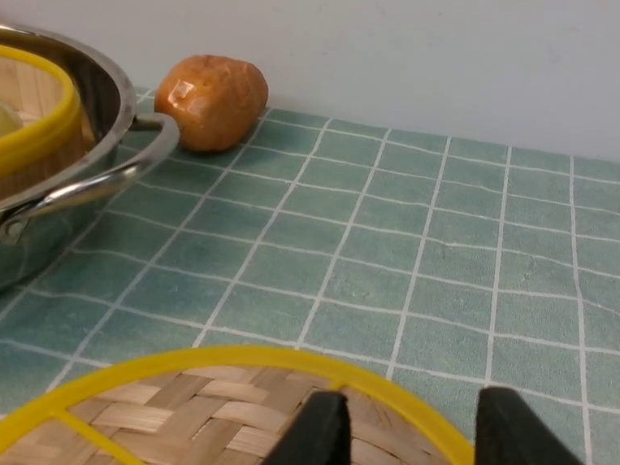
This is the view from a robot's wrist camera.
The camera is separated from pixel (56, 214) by 38.3 centimeters.
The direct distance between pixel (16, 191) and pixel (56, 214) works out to 2.0 centimeters.
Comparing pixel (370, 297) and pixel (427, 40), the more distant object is pixel (427, 40).
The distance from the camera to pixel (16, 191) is 37.6 centimeters.
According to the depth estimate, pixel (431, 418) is 31.9 centimeters from the camera.
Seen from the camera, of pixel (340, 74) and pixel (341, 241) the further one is pixel (340, 74).
